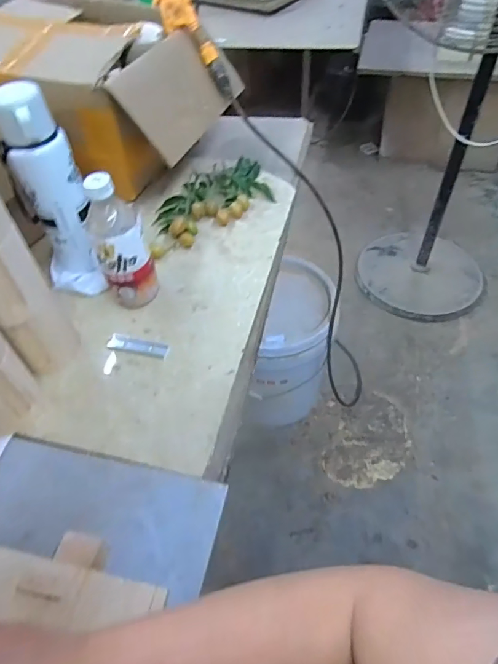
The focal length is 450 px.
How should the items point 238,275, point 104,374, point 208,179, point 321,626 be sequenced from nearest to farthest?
point 321,626
point 104,374
point 238,275
point 208,179

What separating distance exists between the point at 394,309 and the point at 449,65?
1.149 meters

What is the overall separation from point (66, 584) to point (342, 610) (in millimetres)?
250

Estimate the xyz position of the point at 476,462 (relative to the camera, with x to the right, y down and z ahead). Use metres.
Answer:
(0.590, 0.335, 1.201)

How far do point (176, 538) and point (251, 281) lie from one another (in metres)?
0.350

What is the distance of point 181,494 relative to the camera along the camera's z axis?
475 mm

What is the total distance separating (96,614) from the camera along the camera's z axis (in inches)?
14.79

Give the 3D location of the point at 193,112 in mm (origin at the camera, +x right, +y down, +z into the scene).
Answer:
(-90, -357, 725)

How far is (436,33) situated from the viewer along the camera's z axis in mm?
1029

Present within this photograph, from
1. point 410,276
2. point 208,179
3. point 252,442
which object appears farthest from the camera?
point 410,276

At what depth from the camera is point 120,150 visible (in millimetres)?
708

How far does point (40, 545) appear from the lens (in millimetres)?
462

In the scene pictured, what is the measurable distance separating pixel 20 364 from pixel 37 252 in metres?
0.279

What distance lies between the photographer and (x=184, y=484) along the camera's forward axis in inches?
19.01

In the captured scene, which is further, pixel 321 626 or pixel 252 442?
pixel 252 442

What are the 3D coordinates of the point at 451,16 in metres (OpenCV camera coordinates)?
(0.454, -0.708, 0.998)

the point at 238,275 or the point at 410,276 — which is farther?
the point at 410,276

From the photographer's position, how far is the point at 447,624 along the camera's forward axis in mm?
228

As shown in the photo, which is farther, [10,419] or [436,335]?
[436,335]

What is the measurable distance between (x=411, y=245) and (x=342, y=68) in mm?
1131

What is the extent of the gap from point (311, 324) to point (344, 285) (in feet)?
1.802

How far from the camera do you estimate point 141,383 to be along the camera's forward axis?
0.562 meters

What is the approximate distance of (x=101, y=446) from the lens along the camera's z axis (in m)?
0.518
